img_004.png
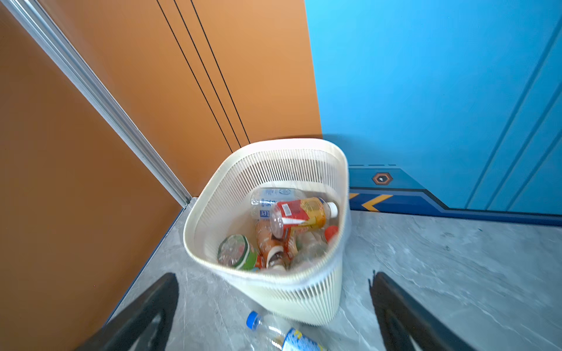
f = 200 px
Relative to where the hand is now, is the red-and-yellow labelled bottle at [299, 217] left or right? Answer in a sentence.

With the gripper as reference, the red-and-yellow labelled bottle at [299, 217] sits to the right.

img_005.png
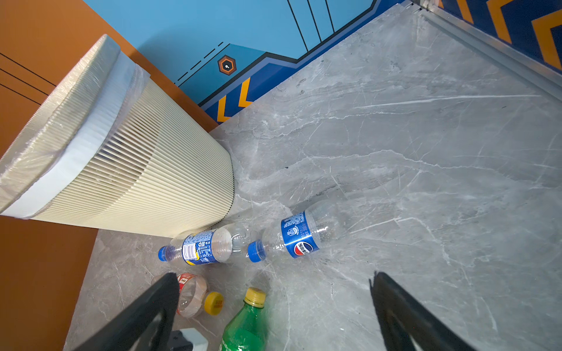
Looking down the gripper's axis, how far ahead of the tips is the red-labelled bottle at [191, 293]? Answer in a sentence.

The red-labelled bottle at [191, 293] lies ahead of the gripper tips, along the gripper axis, by 15.9 centimetres.

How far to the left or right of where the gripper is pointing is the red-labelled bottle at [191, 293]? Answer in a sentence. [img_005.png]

The sideways correction needed to align the end effector with the red-labelled bottle at [191, 293] is 14.2 centimetres left.

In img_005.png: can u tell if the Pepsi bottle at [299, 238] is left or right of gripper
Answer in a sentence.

Relative to the gripper, the Pepsi bottle at [299, 238] is on the right.

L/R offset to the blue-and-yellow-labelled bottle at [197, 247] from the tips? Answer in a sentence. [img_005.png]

I need to move sideways to line up with the blue-and-yellow-labelled bottle at [197, 247], and the move is 13.5 centimetres left.

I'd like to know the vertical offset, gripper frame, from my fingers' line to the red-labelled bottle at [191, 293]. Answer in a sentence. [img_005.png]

In the end effector frame, the vertical misalignment between the approach axis and the red-labelled bottle at [191, 293] is 25.1 centimetres down.

